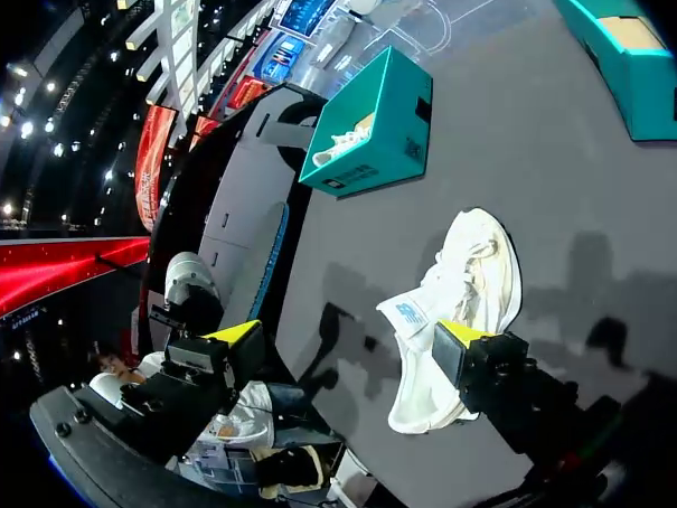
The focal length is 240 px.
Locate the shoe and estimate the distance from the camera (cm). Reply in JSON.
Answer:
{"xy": [461, 285], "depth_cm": 21.7}

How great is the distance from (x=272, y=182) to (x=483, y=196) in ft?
8.14

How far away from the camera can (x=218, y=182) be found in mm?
2268

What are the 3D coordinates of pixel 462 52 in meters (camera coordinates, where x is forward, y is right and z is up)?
(0.353, 0.294, 0.481)

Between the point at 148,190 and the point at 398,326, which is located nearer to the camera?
the point at 398,326

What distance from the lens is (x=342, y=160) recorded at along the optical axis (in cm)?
45.9

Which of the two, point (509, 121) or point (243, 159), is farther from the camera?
point (243, 159)

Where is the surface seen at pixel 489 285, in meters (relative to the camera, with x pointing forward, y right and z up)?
(0.223, 0.166, -0.038)

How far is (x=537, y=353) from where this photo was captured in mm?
183

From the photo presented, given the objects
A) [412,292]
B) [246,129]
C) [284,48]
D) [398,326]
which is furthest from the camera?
[284,48]

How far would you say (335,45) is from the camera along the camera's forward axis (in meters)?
3.66

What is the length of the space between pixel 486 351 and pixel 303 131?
33.05 inches

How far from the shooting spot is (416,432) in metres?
0.19

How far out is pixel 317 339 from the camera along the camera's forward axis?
0.65m

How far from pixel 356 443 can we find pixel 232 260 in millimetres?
2306

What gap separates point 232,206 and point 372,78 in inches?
85.57

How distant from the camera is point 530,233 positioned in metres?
0.23

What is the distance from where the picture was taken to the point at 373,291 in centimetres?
48.7
